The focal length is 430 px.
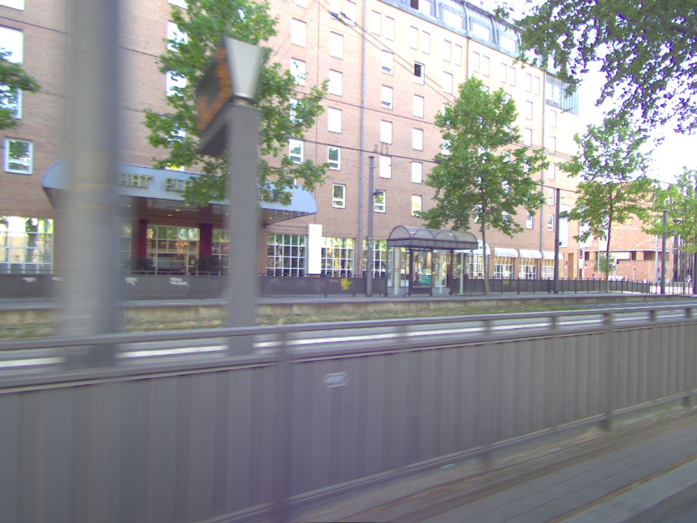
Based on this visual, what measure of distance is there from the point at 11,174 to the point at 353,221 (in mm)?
21344

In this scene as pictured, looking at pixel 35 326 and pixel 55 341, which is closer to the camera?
pixel 55 341

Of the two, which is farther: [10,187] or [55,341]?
[10,187]

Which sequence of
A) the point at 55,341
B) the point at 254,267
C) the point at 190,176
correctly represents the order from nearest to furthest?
the point at 254,267
the point at 55,341
the point at 190,176

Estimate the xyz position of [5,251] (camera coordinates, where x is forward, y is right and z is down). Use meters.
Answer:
(22.79, -18.22, -0.49)

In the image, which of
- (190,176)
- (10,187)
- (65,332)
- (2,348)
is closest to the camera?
(2,348)

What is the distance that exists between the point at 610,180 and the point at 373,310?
70.4 feet

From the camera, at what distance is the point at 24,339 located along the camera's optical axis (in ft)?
27.1

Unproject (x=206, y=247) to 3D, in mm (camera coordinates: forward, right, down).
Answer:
(27746, -9191, -854)

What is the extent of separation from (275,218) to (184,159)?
1453 centimetres

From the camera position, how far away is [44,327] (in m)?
9.56

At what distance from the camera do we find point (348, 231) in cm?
3351

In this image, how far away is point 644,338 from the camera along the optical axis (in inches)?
152

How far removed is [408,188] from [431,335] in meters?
30.4

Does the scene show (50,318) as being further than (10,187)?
No

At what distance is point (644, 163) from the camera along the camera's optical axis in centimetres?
2772

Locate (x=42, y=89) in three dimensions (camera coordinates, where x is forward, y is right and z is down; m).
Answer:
(1.74, -1.24, -0.67)

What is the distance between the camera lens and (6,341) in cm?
797

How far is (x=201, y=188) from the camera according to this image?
52.5ft

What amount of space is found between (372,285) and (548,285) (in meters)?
13.3

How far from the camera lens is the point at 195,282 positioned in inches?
630

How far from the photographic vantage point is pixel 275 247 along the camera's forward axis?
37657mm

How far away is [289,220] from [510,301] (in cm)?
1677
